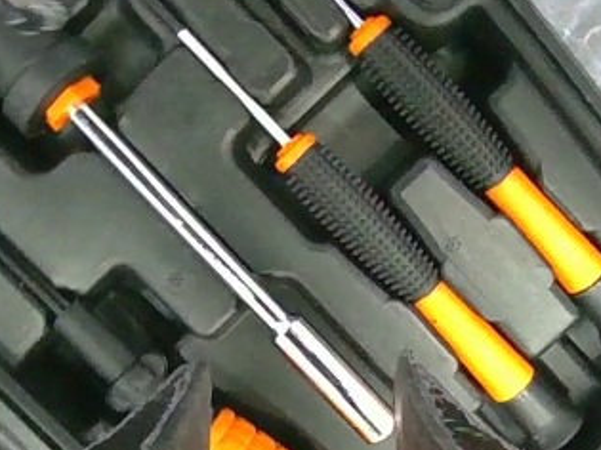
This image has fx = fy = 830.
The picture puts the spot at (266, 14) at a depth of nineteen centimetres.
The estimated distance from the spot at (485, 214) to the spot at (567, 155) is two centimetres.
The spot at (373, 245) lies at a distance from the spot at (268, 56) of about five centimetres.
